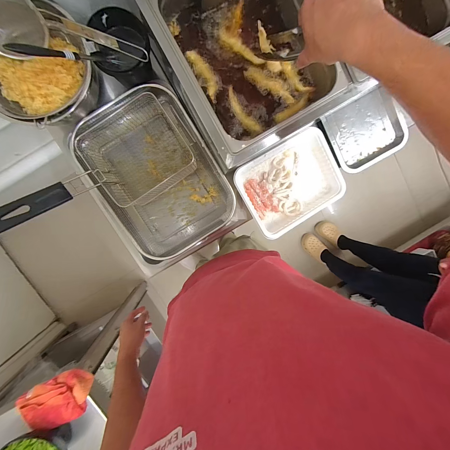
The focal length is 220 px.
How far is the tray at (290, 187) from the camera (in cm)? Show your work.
Endpoints: (247, 209), (334, 158)
Actual size ≈ 26.1 cm
Size in the image = sqrt((334 - 247)^2 + (209 - 158)^2) = 101 px
Distance = focal length * actual size / size in the image = 220 * 26.1 / 101 = 56.9 cm
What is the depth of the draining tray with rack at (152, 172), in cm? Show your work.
Endpoints: (110, 102), (196, 244)
Actual size ≈ 42.0 cm
Size in the image = sqrt((196 - 110)^2 + (244 - 102)^2) = 166 px
Distance = focal length * actual size / size in the image = 220 * 42.0 / 166 = 55.7 cm
